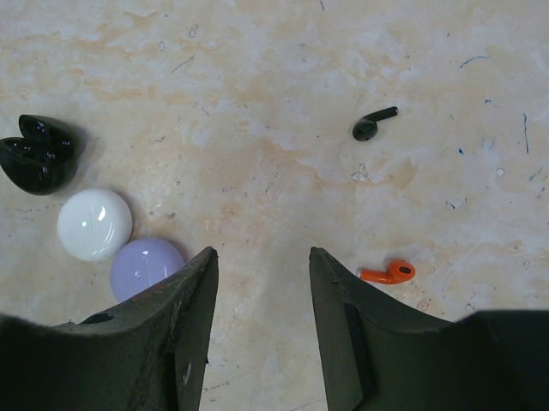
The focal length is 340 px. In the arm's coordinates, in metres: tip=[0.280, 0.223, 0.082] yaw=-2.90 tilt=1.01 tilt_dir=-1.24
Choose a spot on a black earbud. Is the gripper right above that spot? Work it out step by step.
Black earbud: pixel (364, 128)
Going straight down, the gripper lands at: (282, 253)
Offset right in the image ≈ 0.051 m
Offset up in the image ≈ 0.075 m
Image right, in the arm's axes = (cos(yaw), sin(yaw)) = (cos(-2.90), sin(-2.90)) = (-0.971, -0.239)
Image up, in the arm's axes = (-sin(yaw), cos(yaw)) = (0.239, -0.971)
Move = offset right * image right + offset up * image up = 0.051 * (-0.971, -0.239) + 0.075 * (0.239, -0.971) = (-0.032, -0.085) m
New position = tip + move = (0.280, 0.223) + (-0.032, -0.085) = (0.248, 0.138) m
Distance to move = sqrt((-0.032)^2 + (-0.085)^2) = 0.091 m
Lined up (within 0.02 m)? 0.091 >= 0.02, so no
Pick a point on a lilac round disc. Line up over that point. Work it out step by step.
Lilac round disc: pixel (147, 260)
Going straight down, the gripper lands at: (282, 253)
Offset right in the image ≈ -0.082 m
Offset up in the image ≈ -0.006 m
Image right, in the arm's axes = (cos(yaw), sin(yaw)) = (cos(-2.90), sin(-2.90)) = (-0.971, -0.239)
Image up, in the arm's axes = (-sin(yaw), cos(yaw)) = (0.239, -0.971)
Move = offset right * image right + offset up * image up = -0.082 * (-0.971, -0.239) + (-0.006) * (0.239, -0.971) = (0.078, 0.025) m
New position = tip + move = (0.280, 0.223) + (0.078, 0.025) = (0.358, 0.248) m
Distance to move = sqrt(0.078^2 + 0.025^2) = 0.082 m
Lined up already (within 0.02 m)? 0.082 >= 0.02, so no
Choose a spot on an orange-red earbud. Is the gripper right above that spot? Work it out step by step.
Orange-red earbud: pixel (401, 271)
Going straight down, the gripper lands at: (282, 253)
Offset right in the image ≈ 0.071 m
Offset up in the image ≈ -0.011 m
Image right, in the arm's axes = (cos(yaw), sin(yaw)) = (cos(-2.90), sin(-2.90)) = (-0.971, -0.239)
Image up, in the arm's axes = (-sin(yaw), cos(yaw)) = (0.239, -0.971)
Move = offset right * image right + offset up * image up = 0.071 * (-0.971, -0.239) + (-0.011) * (0.239, -0.971) = (-0.072, -0.006) m
New position = tip + move = (0.280, 0.223) + (-0.072, -0.006) = (0.208, 0.217) m
Distance to move = sqrt((-0.072)^2 + (-0.006)^2) = 0.072 m
Lined up (within 0.02 m)? 0.072 >= 0.02, so no
